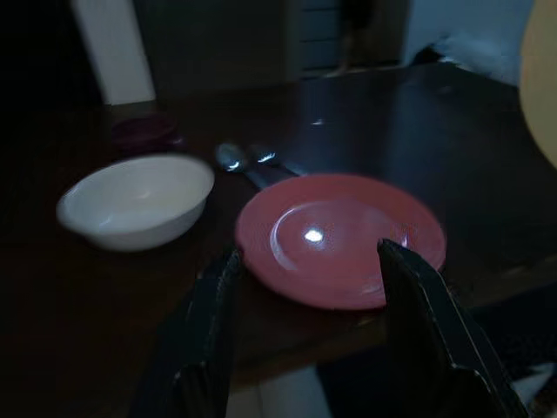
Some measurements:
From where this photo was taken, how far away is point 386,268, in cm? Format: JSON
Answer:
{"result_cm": 10}
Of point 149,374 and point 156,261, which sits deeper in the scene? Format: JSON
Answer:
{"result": "point 156,261"}
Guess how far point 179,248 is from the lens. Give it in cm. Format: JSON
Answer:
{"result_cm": 37}
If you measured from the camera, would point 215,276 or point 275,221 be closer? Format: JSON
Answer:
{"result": "point 215,276"}
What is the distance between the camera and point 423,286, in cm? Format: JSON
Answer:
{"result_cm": 8}
